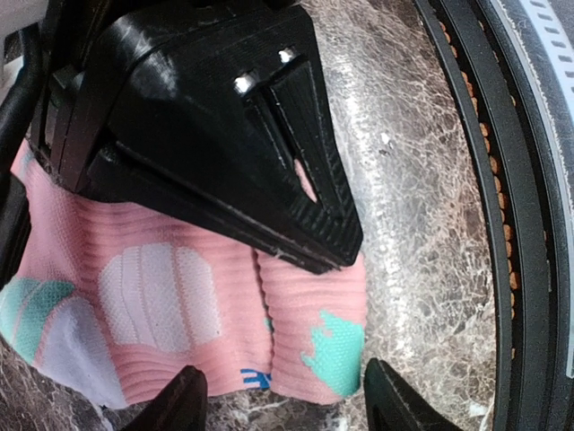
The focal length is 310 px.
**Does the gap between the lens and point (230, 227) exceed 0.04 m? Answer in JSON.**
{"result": true}

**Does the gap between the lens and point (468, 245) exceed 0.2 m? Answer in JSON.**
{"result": false}

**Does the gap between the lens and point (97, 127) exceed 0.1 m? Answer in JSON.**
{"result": false}

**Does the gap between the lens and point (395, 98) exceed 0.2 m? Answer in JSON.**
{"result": false}

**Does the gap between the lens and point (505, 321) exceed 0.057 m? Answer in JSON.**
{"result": true}

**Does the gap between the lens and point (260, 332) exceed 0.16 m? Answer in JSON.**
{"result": false}

